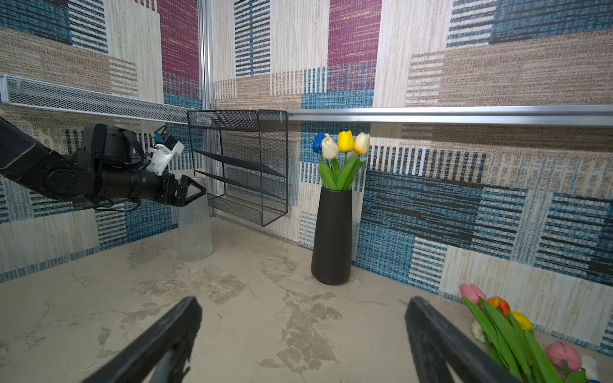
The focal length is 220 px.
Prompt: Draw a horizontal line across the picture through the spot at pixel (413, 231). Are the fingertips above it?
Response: no

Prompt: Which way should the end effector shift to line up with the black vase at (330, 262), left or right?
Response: right

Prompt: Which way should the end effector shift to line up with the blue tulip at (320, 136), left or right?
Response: right

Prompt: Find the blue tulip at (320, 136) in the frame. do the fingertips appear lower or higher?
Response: lower

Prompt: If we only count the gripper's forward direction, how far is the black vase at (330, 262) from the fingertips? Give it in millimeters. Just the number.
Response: 311

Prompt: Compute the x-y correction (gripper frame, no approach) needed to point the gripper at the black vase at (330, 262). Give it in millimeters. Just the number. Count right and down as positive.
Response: (68, 278)

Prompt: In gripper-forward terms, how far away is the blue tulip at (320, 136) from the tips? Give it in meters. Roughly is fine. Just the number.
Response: 0.41

